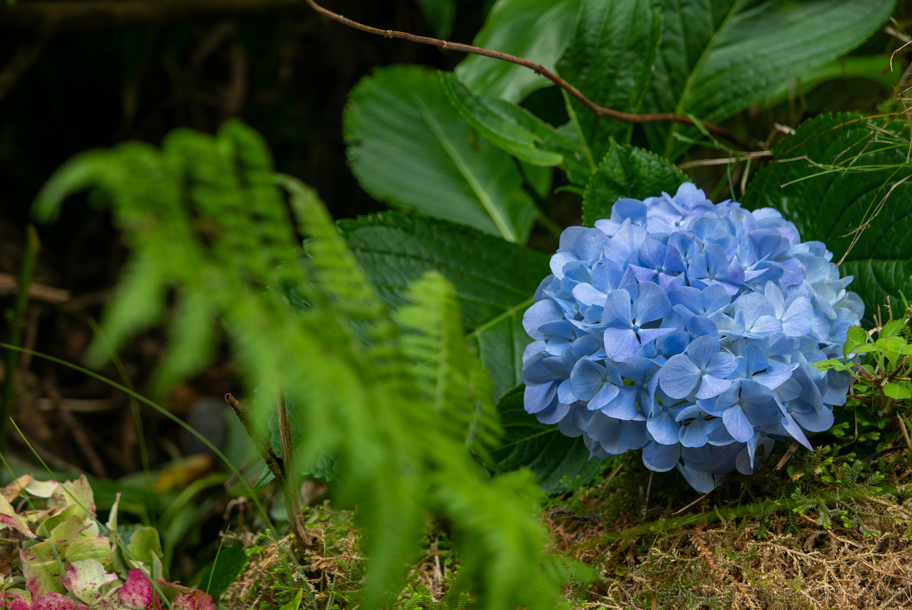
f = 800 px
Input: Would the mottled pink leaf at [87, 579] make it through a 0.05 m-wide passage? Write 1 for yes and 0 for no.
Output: 1
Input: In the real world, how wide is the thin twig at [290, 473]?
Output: ~0.5 cm
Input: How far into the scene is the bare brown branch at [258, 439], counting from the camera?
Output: ~35.1 cm
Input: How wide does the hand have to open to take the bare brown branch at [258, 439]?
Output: ~0.6 cm
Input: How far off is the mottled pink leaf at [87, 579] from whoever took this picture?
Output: ~37.1 cm
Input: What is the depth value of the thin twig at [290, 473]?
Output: ~36.8 cm
